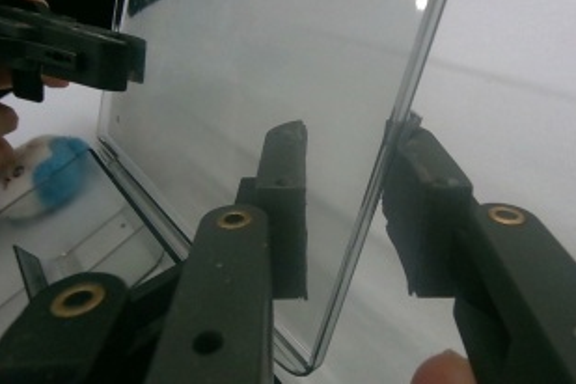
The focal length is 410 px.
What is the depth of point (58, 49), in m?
0.182
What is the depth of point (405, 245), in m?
0.088
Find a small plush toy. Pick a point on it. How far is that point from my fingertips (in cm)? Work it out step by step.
Where the fingertips would meet: at (348, 183), depth ≈ 11.2 cm
Small plush toy: at (43, 176), depth ≈ 25.3 cm
Forward = object depth − fingertip depth = 25.3 − 11.2 = 14.1 cm
Right of the fingertips ≈ -18.0 cm
Down from the fingertips ≈ 0.4 cm
Total distance = √(forward² + right² + down²) = √(14.1² + (-18.0)² + 0.4²) = 22.9 cm
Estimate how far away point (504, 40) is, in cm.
24.6
